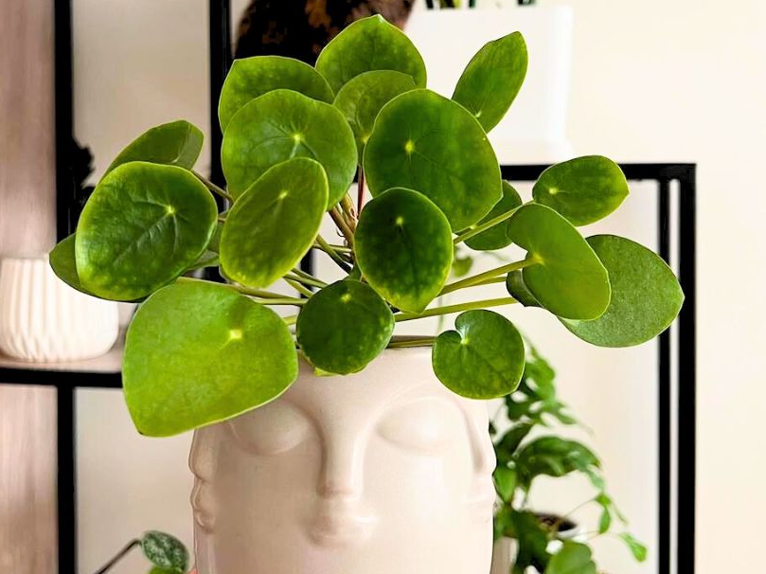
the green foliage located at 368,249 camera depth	61.5 cm.
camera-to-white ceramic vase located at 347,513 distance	64.5 cm.
